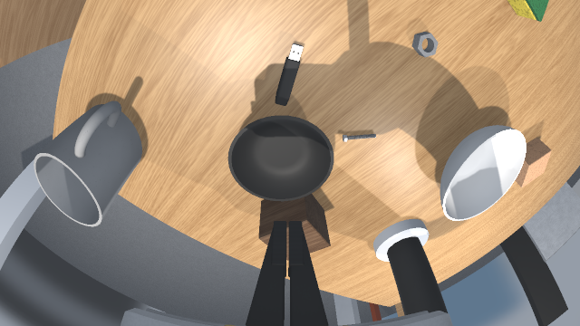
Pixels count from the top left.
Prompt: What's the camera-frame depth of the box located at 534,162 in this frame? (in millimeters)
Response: It's 197 mm away.

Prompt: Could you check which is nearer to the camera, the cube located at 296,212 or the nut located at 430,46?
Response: The nut is closer to the camera.

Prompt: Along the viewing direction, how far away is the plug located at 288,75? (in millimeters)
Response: About 165 mm.

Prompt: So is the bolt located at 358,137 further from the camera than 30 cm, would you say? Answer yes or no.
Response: no

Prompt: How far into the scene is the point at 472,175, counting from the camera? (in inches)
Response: It's about 9.7 in away.

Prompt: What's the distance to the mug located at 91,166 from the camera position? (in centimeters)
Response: Looks like 13.4 cm.

